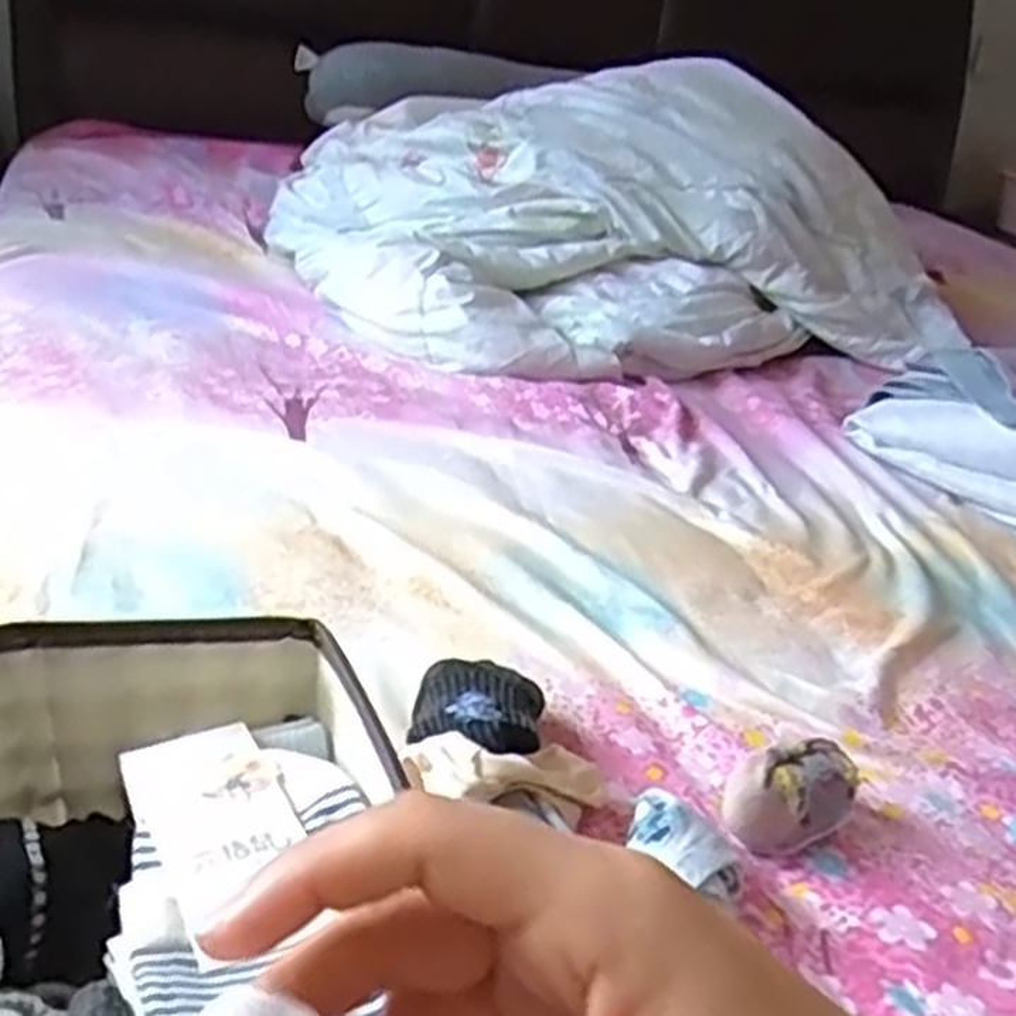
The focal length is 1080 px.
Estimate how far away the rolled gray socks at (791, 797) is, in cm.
54.6
